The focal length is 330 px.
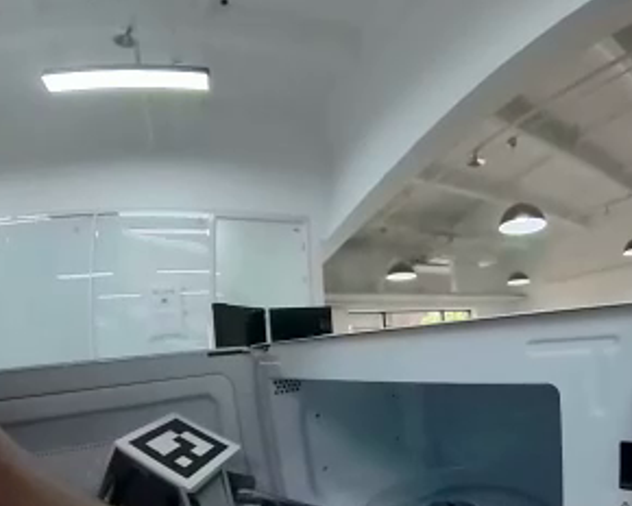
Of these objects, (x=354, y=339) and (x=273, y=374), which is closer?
(x=354, y=339)

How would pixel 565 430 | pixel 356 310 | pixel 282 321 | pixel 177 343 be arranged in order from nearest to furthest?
pixel 565 430, pixel 282 321, pixel 177 343, pixel 356 310

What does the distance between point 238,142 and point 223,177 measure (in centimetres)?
39.8

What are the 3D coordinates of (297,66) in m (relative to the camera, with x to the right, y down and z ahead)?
(-0.254, -1.693, 3.102)

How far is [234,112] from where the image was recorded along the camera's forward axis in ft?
12.02

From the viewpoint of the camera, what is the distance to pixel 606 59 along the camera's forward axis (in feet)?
6.95

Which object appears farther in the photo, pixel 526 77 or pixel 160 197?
pixel 160 197

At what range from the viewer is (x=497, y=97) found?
1397 millimetres

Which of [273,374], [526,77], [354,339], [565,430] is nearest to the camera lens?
[565,430]

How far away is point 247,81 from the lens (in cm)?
329.1

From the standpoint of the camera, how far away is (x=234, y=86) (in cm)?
333.0

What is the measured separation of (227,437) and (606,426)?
1.060ft

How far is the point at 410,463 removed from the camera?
40.3cm

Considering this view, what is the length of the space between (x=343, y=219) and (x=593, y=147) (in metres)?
3.27

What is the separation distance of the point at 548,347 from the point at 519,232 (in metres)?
3.34

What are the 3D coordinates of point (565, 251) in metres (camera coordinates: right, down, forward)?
(4.004, -0.215, 4.428)

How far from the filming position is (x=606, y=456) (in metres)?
0.08

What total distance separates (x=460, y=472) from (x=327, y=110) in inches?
143.08

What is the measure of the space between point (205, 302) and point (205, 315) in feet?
0.39

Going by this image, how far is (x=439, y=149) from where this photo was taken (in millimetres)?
1886

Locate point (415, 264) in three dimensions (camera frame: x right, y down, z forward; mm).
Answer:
(1562, 161, 5225)

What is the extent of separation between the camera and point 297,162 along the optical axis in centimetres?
369.5

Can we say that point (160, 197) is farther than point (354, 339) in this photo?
Yes
